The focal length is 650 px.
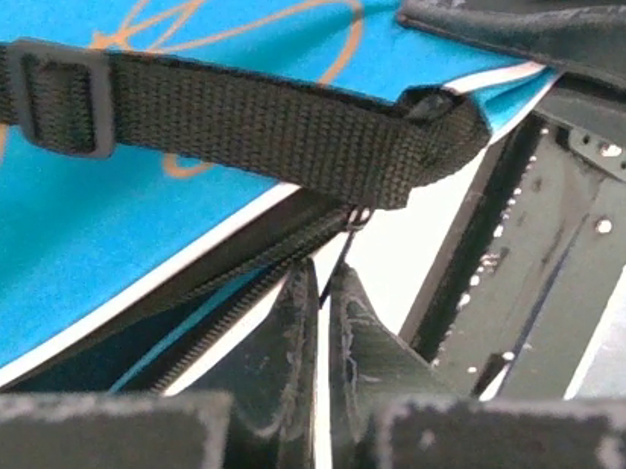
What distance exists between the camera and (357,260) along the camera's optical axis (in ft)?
1.183

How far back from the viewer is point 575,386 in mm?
455

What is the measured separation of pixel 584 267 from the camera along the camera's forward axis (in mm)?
429

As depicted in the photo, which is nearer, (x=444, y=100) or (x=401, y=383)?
(x=401, y=383)

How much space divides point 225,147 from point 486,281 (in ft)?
0.997

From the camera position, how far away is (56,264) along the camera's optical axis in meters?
0.146

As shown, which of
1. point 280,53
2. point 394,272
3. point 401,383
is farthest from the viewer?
point 394,272

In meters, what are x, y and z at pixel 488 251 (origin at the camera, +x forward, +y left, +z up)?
(0.400, -0.108, -0.010)

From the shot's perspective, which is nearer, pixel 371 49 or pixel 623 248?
pixel 371 49

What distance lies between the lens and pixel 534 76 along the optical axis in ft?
0.479

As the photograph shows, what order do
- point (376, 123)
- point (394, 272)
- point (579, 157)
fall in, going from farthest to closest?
1. point (579, 157)
2. point (394, 272)
3. point (376, 123)

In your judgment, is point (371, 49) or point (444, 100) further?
point (371, 49)

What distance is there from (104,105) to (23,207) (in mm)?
37

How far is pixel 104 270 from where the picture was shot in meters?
0.142

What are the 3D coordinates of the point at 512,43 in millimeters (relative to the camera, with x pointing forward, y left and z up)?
(144, -45, 43)

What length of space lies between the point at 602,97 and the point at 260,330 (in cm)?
8.8

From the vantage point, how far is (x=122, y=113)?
13.2cm

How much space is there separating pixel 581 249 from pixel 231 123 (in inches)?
13.89

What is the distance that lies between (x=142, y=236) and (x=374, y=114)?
2.27 inches

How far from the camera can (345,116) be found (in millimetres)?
125

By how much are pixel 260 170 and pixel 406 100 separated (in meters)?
0.033

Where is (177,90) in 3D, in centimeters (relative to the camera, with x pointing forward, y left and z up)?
(12.9, 2.7, 2.9)

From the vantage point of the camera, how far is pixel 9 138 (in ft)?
0.502
